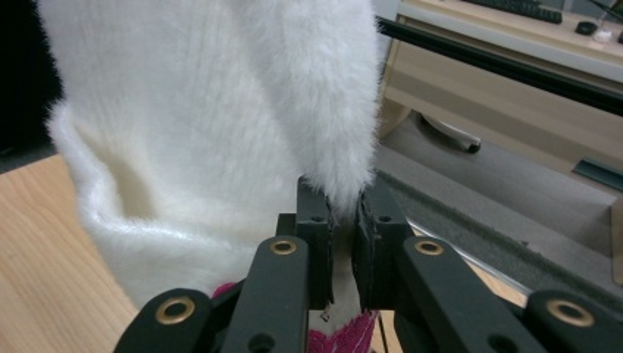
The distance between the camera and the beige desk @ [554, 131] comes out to 111.5 cm.
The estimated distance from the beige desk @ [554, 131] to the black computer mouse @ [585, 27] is 35.4 cm.
